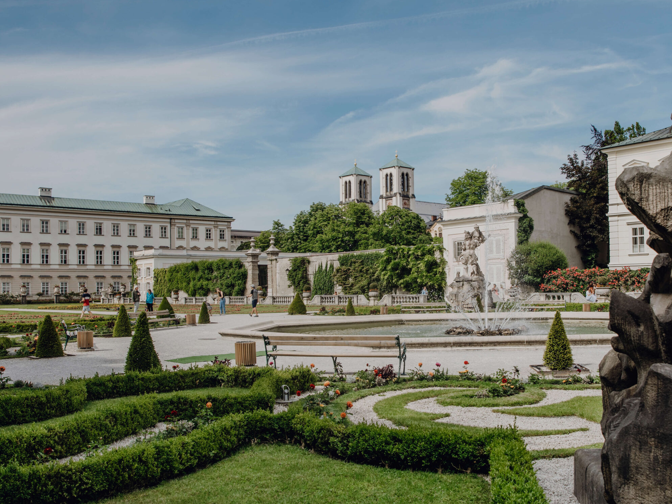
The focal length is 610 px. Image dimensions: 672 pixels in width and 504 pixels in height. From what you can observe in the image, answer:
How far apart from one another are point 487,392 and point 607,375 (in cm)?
499

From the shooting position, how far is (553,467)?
5741mm

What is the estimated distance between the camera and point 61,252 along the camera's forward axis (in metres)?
65.6

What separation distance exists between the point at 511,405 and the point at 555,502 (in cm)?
366

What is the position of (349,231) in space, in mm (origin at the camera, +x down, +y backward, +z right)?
(-2022, -61306, 1369)

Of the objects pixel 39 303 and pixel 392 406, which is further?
pixel 39 303

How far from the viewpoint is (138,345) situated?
10.2m

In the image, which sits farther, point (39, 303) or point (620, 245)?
point (39, 303)

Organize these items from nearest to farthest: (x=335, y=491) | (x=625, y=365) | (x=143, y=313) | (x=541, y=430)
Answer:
(x=625, y=365)
(x=335, y=491)
(x=541, y=430)
(x=143, y=313)

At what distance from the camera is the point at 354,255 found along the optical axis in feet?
135

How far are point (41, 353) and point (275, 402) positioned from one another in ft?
27.3

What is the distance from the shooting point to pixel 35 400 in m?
7.87

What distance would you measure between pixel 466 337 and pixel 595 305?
12642 millimetres

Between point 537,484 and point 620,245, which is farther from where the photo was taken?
point 620,245

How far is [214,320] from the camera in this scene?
2714 cm

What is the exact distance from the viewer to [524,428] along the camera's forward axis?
23.5 feet

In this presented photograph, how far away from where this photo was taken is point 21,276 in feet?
204

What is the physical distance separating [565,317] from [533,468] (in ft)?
55.2

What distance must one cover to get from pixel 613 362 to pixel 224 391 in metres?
6.36

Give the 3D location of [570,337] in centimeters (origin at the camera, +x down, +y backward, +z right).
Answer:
(202, -1467, 556)

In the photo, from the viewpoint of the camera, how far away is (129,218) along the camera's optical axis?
231 ft

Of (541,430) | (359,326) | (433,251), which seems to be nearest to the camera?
(541,430)

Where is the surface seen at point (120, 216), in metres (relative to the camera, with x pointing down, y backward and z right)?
(-4.09, -69.81, -24.92)
